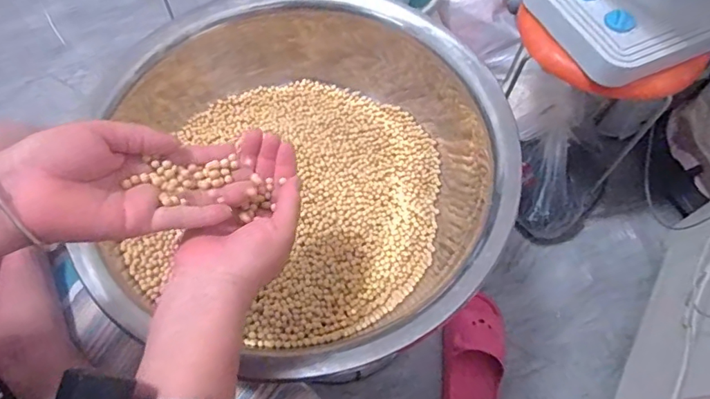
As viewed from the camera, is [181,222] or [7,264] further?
[7,264]

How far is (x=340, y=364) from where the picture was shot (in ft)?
1.267

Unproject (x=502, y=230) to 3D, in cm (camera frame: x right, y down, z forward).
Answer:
(13.6, 2.9, 44.6)

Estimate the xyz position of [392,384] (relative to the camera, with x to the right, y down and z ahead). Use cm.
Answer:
(6.8, 34.6, 88.5)

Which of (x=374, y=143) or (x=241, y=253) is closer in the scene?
(x=241, y=253)

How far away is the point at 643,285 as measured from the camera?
1.027m

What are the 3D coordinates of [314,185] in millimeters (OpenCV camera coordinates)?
(-50, -17, 561)

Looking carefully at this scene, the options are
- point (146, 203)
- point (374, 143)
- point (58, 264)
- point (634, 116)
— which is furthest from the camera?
point (634, 116)

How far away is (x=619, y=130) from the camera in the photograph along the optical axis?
116.0cm

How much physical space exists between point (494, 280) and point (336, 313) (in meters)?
0.618

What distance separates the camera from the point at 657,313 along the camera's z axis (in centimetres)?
95.0

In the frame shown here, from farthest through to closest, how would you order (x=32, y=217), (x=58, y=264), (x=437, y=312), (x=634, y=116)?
(x=634, y=116) → (x=58, y=264) → (x=437, y=312) → (x=32, y=217)

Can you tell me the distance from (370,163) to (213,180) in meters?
0.297

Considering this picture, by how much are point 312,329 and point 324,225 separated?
127mm

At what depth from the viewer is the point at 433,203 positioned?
0.591 m

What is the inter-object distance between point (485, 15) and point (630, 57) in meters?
0.501

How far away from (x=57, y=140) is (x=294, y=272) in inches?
11.07

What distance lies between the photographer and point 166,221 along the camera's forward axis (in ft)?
1.010

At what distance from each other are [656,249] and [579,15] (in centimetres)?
60.9

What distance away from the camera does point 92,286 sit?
1.370ft

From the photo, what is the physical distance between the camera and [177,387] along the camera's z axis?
0.269 meters

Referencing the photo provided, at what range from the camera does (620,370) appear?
929 mm

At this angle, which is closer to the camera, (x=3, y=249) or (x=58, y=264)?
(x=3, y=249)
